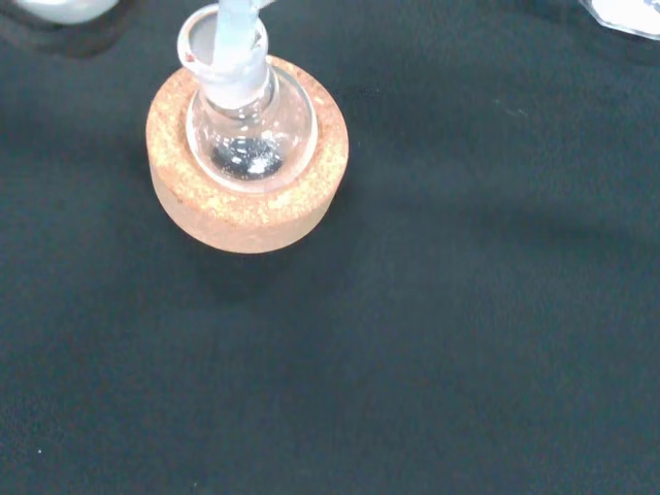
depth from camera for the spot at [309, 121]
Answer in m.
0.245 m from the camera.

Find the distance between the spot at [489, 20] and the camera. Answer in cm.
33.3 cm from the camera.

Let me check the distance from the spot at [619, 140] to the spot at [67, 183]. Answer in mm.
My estimate is 262 mm.

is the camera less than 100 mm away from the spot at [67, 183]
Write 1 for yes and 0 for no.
0

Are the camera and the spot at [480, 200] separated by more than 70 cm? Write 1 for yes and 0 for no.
0

